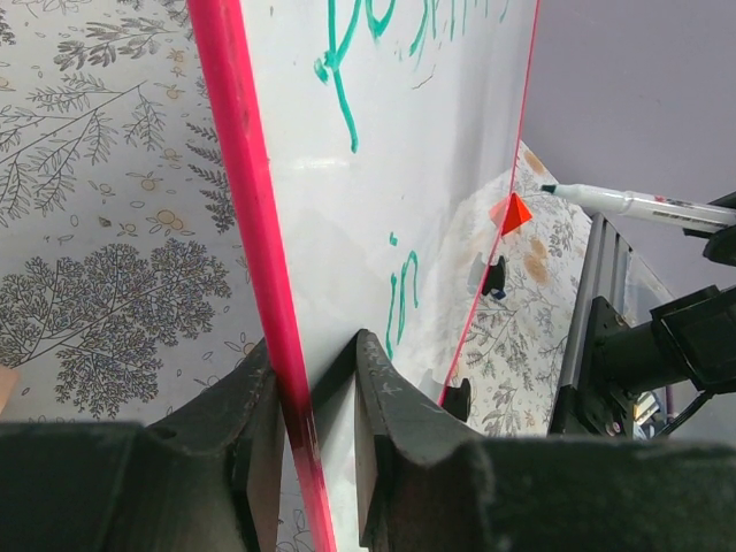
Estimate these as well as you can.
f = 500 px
(1) Out of the surface at <729, 70> and the surface at <424, 435>, which is closer in?
Solution: surface at <424, 435>
(2) Along the viewing direction, how far away is the surface at <469, 127> in cm?
Solution: 24.2
(3) Camera-wise, the surface at <153, 55> or the surface at <314, 513>, which is closer?
Solution: surface at <314, 513>
(4) From the camera, how far is the surface at <104, 213> in cm?
Solution: 26.6
(5) camera to the surface at <652, 176> distance pls
Measure in cm.
Solution: 72.5
(6) How far does the surface at <729, 70> sit from the surface at <652, 176> in cm?
Solution: 14.7
(7) How much distance lies between the surface at <469, 127> and the surface at <104, 213>, point to point in cm?
Solution: 20.1
(8) How far is it from the surface at <424, 435> over to the surface at <153, 55> in cm?
Solution: 36.9
